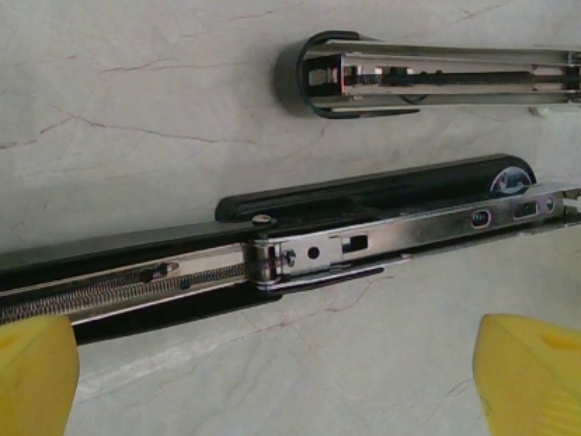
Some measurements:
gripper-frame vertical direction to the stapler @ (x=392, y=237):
down
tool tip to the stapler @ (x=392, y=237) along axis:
0.083m
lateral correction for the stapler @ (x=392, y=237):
right
